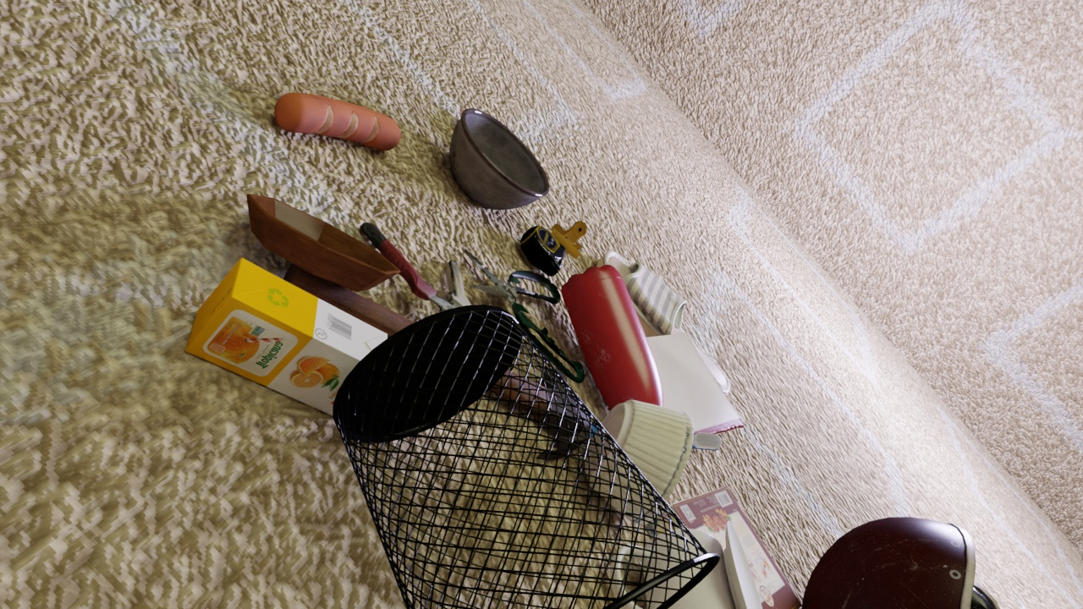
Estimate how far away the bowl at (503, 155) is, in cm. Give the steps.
Opposite edges: (462, 112), (545, 195)
Actual size across the line of sight ≈ 14.9 cm
Apparent size = √((545 − 462)² + (195 − 112)²) = 117 px
Focal length ≈ 780 px
Distance = focal length × actual size / apparent size = 780 × 14.9 / 117 = 99.3 cm
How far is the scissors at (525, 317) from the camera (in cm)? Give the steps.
Opposite edges: (462, 251), (586, 374)
Actual size across the line of sight ≈ 19.3 cm
Apparent size = √((586 − 462)² + (374 − 251)²) = 175 px
Distance = focal length × actual size / apparent size = 780 × 19.3 / 175 = 86.0 cm
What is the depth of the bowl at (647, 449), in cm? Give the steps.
Opposite edges: (659, 406), (615, 509)
Actual size across the line of sight ≈ 10.7 cm
Apparent size = √((659 − 615)² + (509 − 406)²) = 112 px
Distance = focal length × actual size / apparent size = 780 × 10.7 / 112 = 74.5 cm
